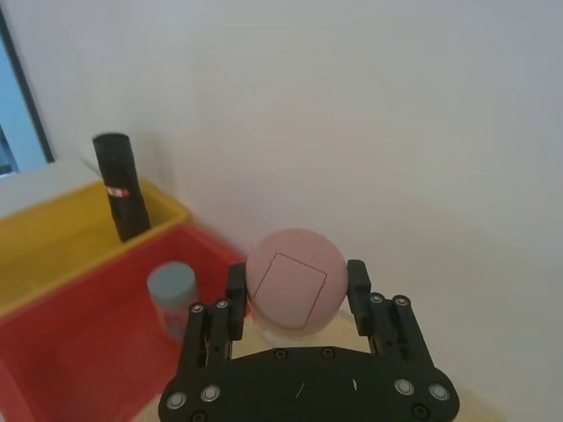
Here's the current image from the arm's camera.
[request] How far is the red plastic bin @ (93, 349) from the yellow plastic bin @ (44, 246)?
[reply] 0.217 m
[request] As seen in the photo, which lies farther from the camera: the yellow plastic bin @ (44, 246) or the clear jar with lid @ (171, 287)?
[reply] The yellow plastic bin
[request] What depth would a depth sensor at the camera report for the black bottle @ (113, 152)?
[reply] 0.431 m
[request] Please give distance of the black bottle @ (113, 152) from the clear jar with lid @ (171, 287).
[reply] 0.196 m
